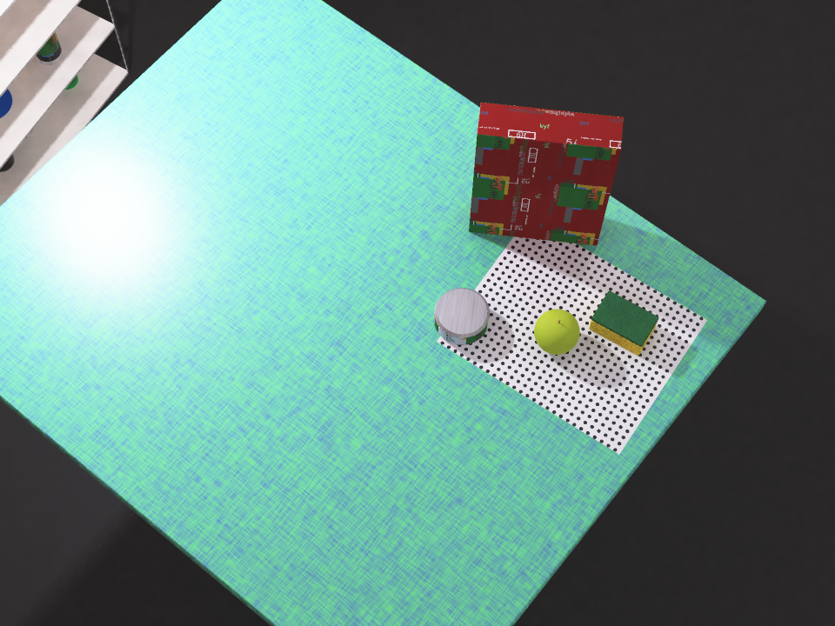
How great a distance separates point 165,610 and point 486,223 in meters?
1.126

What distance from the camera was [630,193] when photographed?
10.919ft

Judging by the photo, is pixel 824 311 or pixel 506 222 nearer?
pixel 506 222

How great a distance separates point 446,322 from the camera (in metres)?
2.230

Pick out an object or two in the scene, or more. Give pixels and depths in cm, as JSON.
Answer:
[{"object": "sponge", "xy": [624, 322], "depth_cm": 222.8}]

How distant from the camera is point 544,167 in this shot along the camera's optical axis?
2136 mm

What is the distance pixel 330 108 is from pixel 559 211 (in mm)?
449

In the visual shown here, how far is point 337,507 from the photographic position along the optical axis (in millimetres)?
2140

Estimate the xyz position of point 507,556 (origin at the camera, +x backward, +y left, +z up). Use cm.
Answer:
(-211.1, -12.9, -35.1)

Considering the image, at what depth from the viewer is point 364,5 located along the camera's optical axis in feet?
11.633

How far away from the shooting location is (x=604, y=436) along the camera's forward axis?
7.189ft

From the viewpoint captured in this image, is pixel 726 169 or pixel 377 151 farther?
pixel 726 169

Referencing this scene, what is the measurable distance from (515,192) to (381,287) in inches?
10.31

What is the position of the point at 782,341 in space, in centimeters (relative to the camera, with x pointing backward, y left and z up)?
(-317.3, -78.9, -6.1)

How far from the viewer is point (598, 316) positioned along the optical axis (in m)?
2.232

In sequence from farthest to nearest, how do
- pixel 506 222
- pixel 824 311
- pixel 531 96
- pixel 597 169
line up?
pixel 531 96, pixel 824 311, pixel 506 222, pixel 597 169

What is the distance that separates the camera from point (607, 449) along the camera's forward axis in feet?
7.161

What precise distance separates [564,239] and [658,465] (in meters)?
0.887
